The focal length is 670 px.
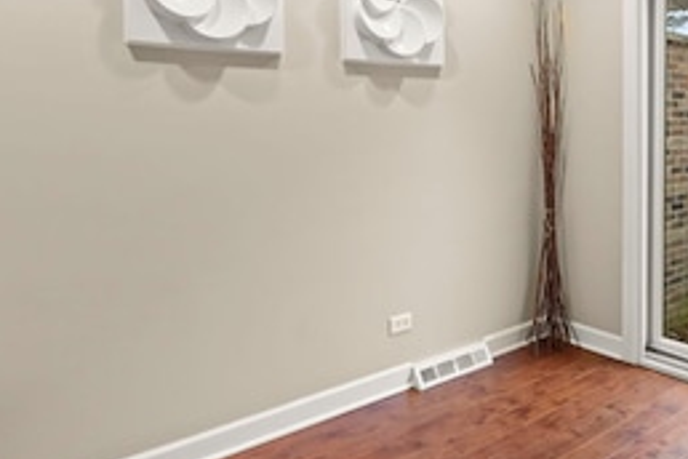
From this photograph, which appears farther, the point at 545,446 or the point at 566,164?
the point at 566,164

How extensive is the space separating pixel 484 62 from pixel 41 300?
225cm

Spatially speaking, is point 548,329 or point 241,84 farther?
point 548,329

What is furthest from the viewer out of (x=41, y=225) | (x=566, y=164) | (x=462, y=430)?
(x=566, y=164)

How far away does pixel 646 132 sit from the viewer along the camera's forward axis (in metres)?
3.31

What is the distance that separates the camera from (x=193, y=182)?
9.04 ft

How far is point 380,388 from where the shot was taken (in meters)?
3.34

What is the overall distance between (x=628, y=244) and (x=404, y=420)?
1486 millimetres

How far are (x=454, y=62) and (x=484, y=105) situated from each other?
302 mm

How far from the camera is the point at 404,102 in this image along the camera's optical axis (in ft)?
10.6

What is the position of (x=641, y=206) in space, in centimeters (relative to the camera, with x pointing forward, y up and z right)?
(338, 12, 161)

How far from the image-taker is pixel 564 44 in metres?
3.63

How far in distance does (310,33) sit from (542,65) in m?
1.51

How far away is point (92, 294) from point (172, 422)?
23.1 inches

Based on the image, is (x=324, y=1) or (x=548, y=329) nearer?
(x=324, y=1)

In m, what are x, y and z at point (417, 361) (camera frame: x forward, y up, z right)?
(3.46, -0.63, 0.40)

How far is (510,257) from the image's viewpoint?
12.4ft

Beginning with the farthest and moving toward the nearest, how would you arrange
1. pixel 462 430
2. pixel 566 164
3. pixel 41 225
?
1. pixel 566 164
2. pixel 462 430
3. pixel 41 225

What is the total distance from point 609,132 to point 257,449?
2.30 meters

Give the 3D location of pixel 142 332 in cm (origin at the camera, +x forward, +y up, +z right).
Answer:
(273, -34, -68)

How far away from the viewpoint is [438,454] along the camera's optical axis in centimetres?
278

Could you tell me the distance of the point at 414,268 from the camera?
341 cm

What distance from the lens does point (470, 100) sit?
3.46 m
